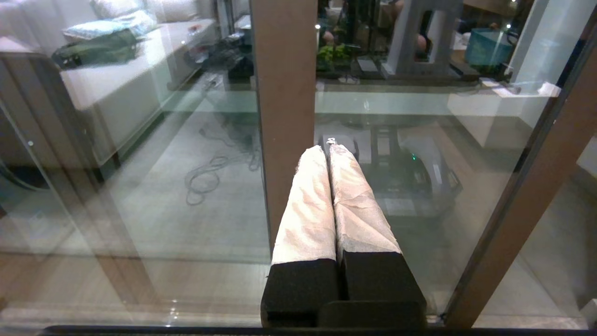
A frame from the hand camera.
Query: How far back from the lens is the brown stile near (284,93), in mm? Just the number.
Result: 421
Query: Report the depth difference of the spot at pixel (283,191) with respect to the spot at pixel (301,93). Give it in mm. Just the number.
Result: 107
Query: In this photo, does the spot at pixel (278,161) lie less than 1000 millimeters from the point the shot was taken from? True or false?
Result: true
